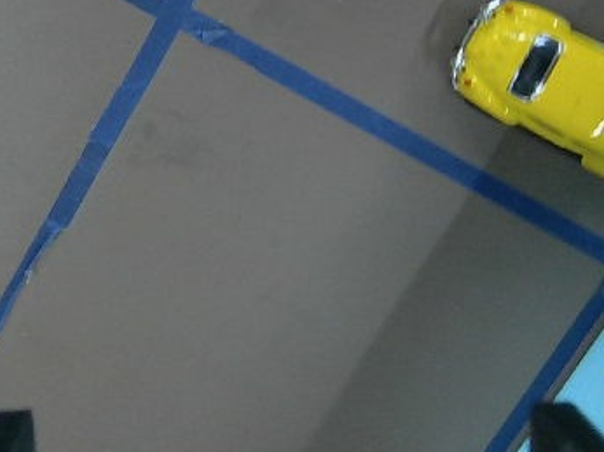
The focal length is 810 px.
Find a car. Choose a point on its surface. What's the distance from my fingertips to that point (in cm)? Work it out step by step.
Where the fingertips would meet: at (276, 425), depth ≈ 16.0 cm
Car: at (536, 74), depth ≈ 31.5 cm
Ahead = object depth - fingertip depth = 31.5 - 16.0 = 15.5 cm
Right of the fingertips ≈ 11.3 cm
Down from the fingertips ≈ -8.1 cm
Straight-line distance = √(ahead² + right² + down²) = √(15.5² + 11.3² + (-8.1)²) = 20.8 cm
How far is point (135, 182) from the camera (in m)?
0.345
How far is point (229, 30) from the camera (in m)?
0.332
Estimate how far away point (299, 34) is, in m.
0.335
